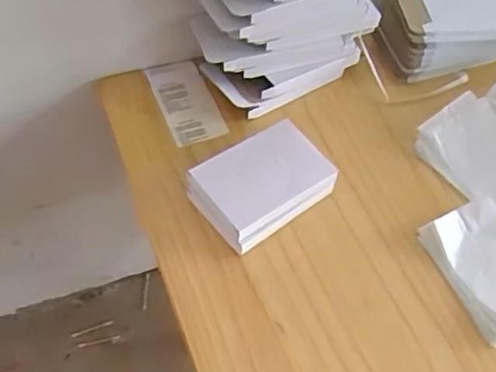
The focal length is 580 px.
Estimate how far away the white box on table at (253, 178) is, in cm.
57.5
